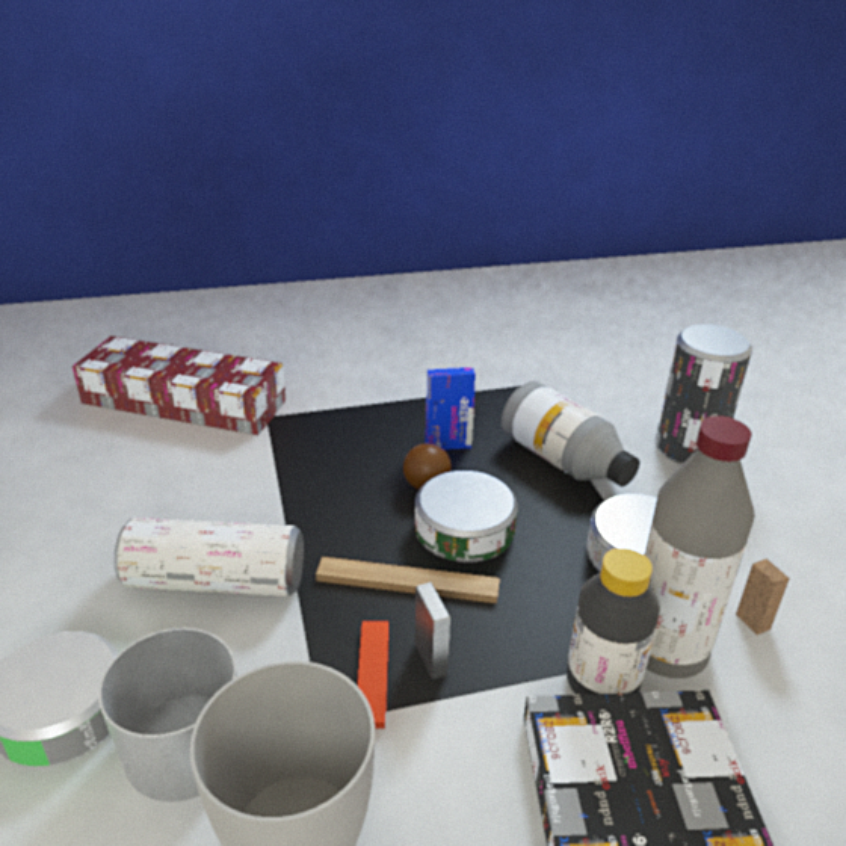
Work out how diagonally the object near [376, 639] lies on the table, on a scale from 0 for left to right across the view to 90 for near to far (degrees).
Approximately 90°
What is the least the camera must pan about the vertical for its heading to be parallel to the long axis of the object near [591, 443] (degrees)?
Approximately 40°
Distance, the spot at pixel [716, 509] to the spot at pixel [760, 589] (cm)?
Approximately 13.5 centimeters
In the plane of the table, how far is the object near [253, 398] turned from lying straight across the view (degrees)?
Approximately 15°
